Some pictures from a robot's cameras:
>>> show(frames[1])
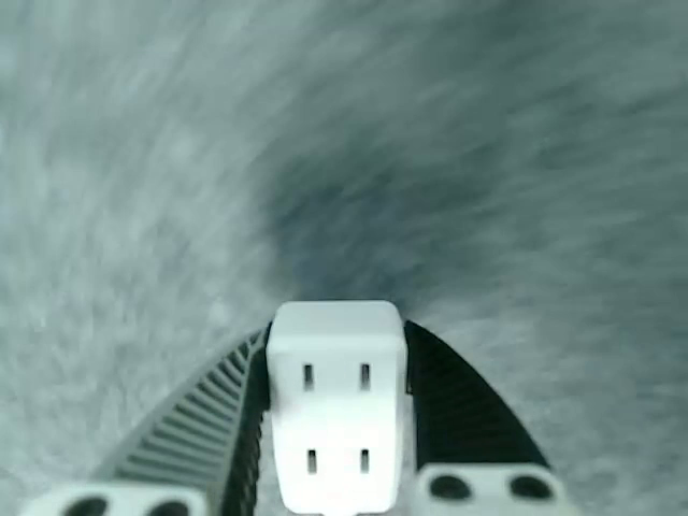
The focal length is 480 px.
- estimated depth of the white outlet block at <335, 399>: 4.4in
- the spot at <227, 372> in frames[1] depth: 4.1in
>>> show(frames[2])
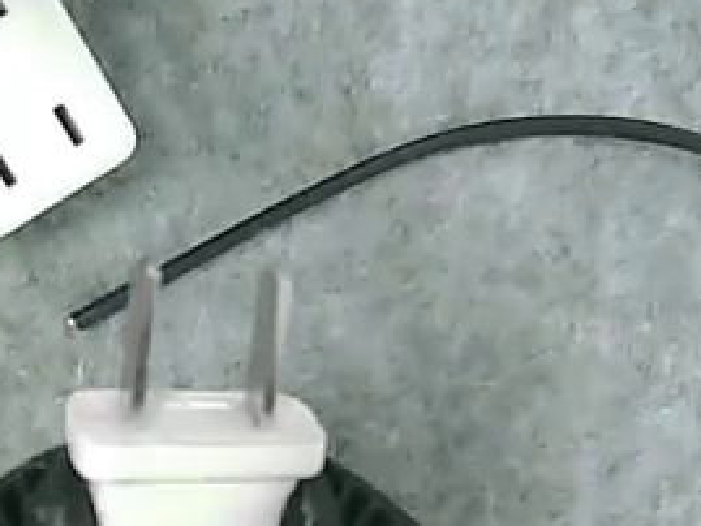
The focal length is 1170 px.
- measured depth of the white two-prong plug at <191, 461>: 4.6in
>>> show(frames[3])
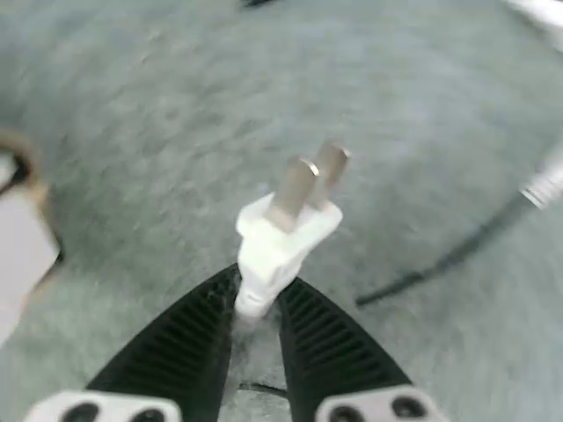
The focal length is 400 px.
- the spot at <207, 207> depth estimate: 8.9in
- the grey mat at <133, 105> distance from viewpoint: 7.9in
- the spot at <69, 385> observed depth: 10.9in
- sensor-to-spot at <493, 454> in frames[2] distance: 9.2in
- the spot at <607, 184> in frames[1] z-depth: 4.8in
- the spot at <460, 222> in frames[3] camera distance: 9.6in
